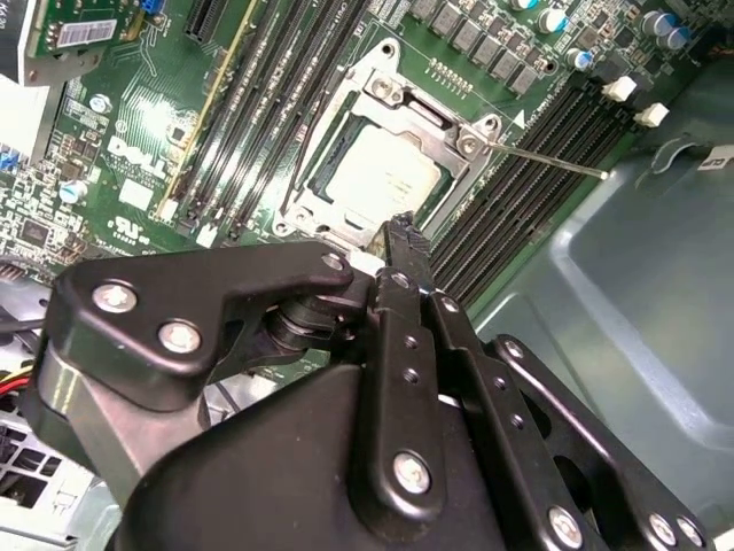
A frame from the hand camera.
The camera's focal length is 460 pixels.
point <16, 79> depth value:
0.126 m.
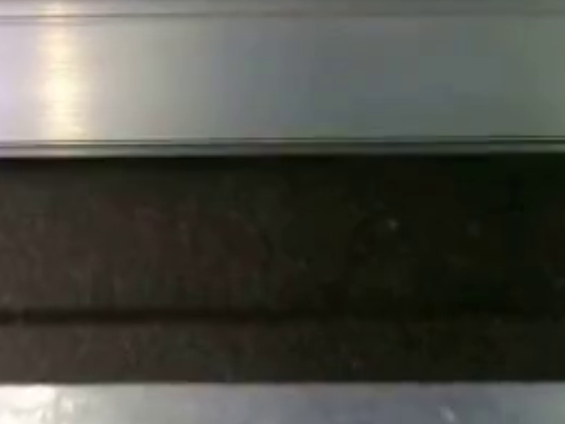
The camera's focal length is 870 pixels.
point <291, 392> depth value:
0.045 m.
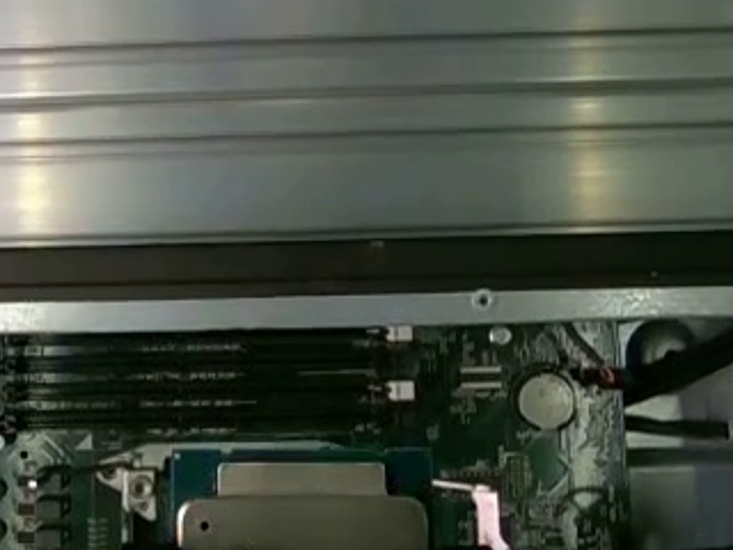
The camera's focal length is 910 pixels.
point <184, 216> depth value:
0.366 m.
